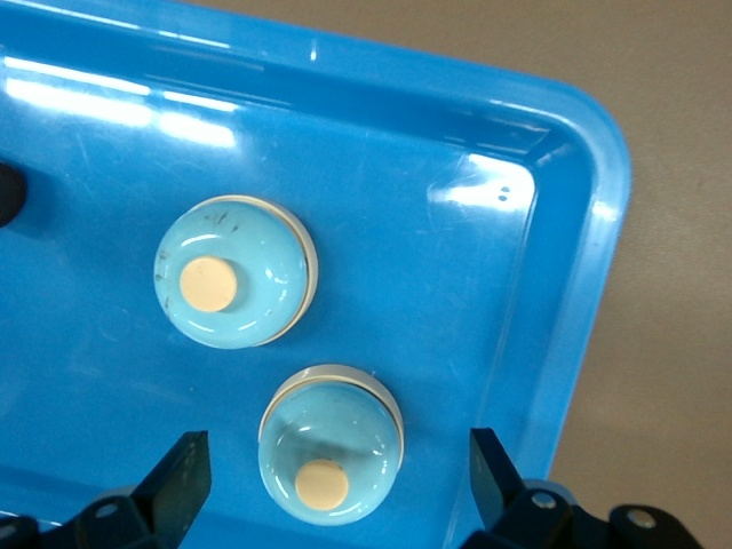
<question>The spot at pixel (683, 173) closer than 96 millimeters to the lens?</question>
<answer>Nope.</answer>
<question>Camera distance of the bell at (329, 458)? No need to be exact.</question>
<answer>164 millimeters.</answer>
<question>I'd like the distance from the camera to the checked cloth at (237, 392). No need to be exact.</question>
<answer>Not in view.</answer>
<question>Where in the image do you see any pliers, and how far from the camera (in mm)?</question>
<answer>Pliers not found.</answer>
